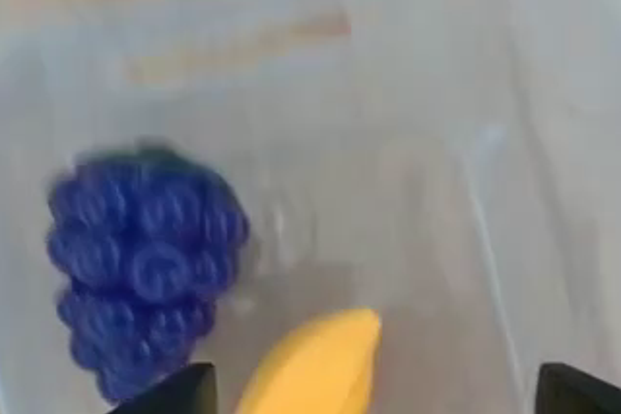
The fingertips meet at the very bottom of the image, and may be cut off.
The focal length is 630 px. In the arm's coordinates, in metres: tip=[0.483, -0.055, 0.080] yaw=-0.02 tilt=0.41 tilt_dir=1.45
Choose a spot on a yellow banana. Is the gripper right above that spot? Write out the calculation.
Yellow banana: pixel (309, 389)
Where the gripper would land: (356, 375)
Gap right in the image ≈ -0.012 m
Gap up in the image ≈ -0.003 m
Image right, in the arm's axes = (cos(yaw), sin(yaw)) = (cos(-0.02), sin(-0.02)) = (1.000, -0.020)
Image up, in the arm's axes = (-sin(yaw), cos(yaw)) = (0.020, 1.000)
Move = gap right · image right + gap up · image up = -0.012 · (1.000, -0.020) + (-0.003) · (0.020, 1.000) = (-0.012, -0.003) m
Goal = tip + move = (0.483, -0.055) + (-0.012, -0.003) = (0.471, -0.058) m
Length of the move = √((-0.012)² + (-0.003)²) = 0.012 m
Lined up (within 0.02 m)? 0.012 < 0.02, so yes
